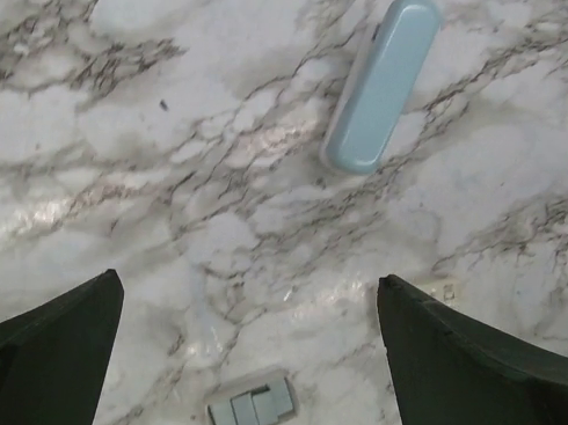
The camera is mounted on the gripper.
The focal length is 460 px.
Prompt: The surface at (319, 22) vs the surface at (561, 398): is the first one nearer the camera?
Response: No.

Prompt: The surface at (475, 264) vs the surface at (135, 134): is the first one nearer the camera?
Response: No.

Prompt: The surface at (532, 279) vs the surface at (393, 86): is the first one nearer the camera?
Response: No.

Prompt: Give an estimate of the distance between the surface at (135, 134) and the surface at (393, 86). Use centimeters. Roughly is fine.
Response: Around 15 cm, point to point.

